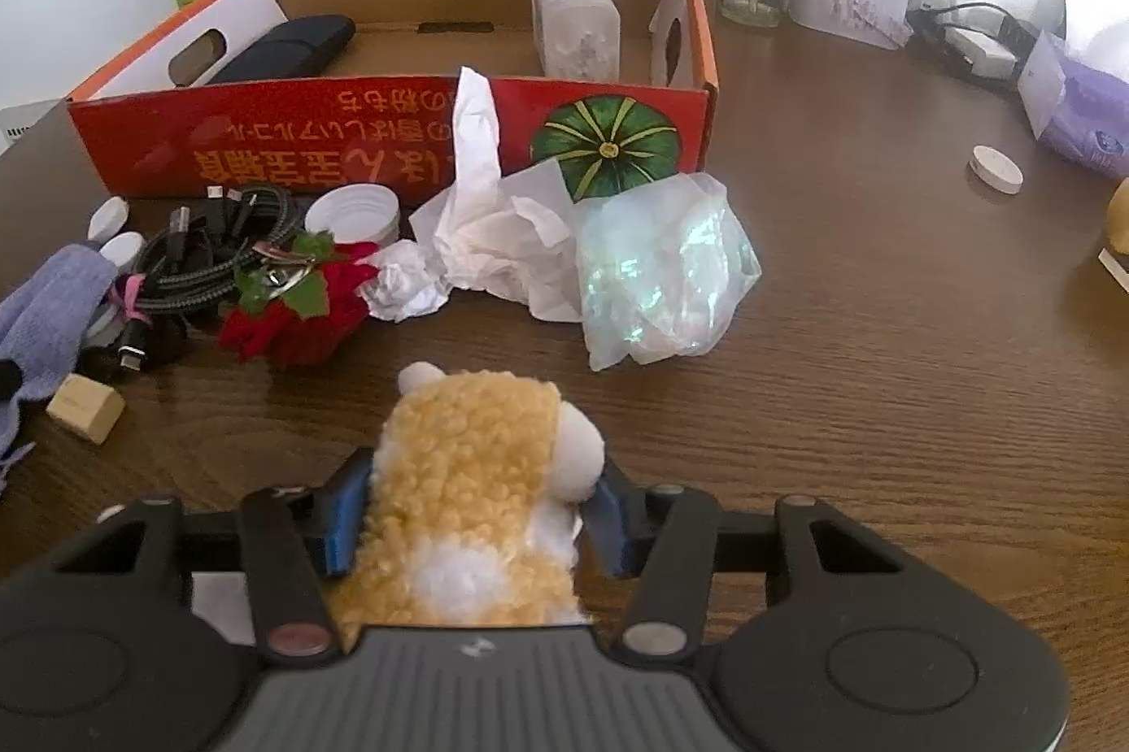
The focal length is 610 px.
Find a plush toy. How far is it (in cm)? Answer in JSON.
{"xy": [485, 463], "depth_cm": 11.2}
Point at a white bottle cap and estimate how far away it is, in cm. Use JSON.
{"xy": [358, 210], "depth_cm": 25.4}
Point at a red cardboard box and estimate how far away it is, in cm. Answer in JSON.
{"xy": [430, 12], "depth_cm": 41.9}
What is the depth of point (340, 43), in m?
0.40
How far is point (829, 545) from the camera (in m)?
0.08
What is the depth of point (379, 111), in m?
0.23
